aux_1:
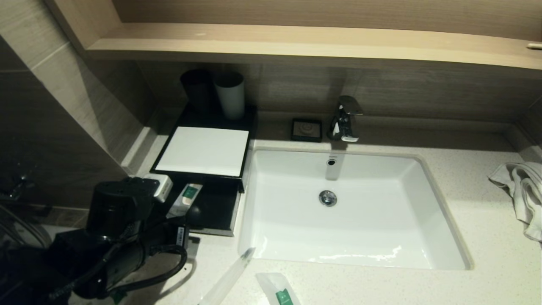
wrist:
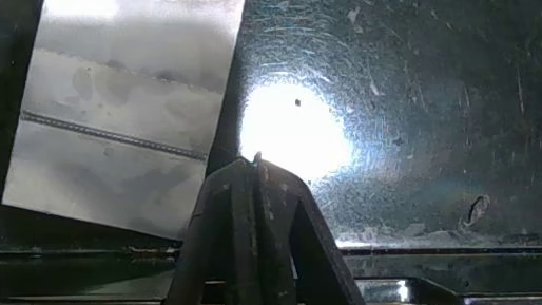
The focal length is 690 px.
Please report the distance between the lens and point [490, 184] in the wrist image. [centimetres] 14.4
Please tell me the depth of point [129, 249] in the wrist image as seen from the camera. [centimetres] 13.2
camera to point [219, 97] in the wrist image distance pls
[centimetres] 13.3
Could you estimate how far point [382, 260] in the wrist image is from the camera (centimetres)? 13.5
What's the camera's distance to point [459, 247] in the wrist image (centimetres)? 14.1
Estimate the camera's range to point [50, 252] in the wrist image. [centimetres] 13.1
